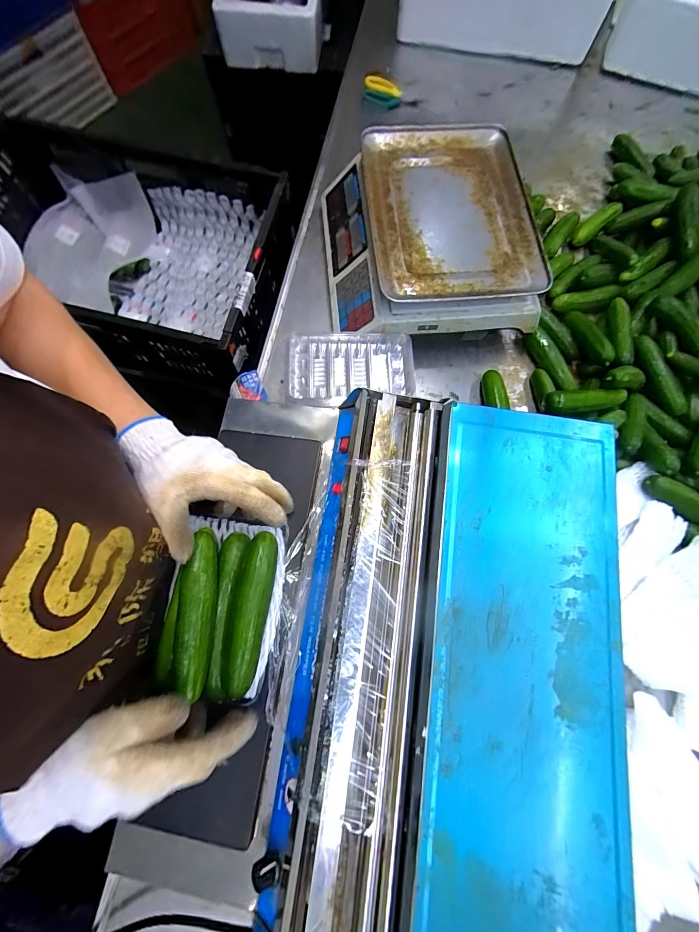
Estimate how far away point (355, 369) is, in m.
0.481
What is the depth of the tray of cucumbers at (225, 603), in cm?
32.6
